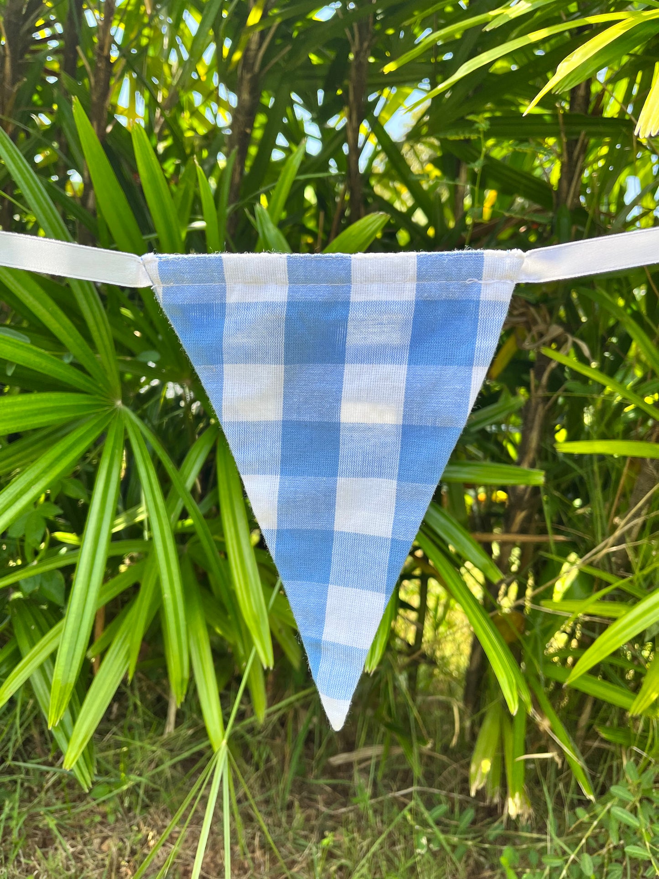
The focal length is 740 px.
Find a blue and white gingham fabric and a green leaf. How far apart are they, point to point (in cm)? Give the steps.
Blue and white gingham fabric: pixel (338, 412), depth ≈ 32.5 cm
Green leaf: pixel (88, 572), depth ≈ 38.0 cm
Gap in the image plane ≈ 15.0 cm
Depth gap = 38.0 - 32.5 = 5.5 cm
Straight-line distance = √(gap in the image plane² + depth gap²) = √(15.0² + 5.5²) = 16.0 cm
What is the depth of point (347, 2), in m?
0.432
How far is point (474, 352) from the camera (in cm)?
30.5
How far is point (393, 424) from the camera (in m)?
0.321
